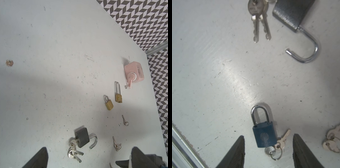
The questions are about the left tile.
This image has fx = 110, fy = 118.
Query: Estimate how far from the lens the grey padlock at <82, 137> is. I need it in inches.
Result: About 8.9 in.
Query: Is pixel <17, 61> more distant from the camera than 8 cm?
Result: Yep.
